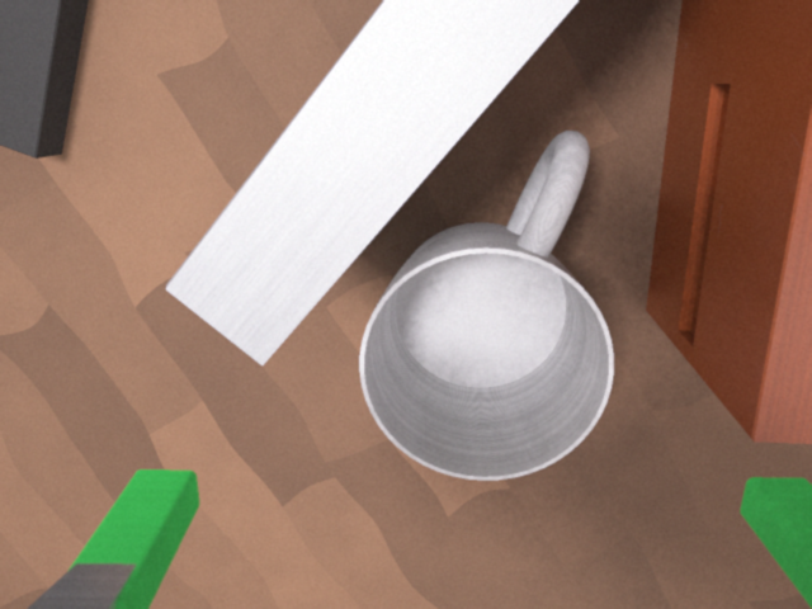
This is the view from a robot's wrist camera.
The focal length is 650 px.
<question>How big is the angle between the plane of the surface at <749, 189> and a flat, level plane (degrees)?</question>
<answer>90</answer>
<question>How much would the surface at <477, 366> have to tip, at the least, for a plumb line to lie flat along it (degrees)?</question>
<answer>90</answer>
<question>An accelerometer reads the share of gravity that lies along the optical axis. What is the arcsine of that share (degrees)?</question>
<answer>71</answer>
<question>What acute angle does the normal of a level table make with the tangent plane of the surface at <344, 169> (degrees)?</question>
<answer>90</answer>
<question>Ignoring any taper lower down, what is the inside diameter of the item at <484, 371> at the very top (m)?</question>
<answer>0.070</answer>
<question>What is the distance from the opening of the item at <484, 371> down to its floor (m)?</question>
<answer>0.054</answer>
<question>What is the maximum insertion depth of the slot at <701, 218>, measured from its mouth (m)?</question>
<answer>0.004</answer>
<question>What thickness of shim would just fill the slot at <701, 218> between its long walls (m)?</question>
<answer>0.014</answer>
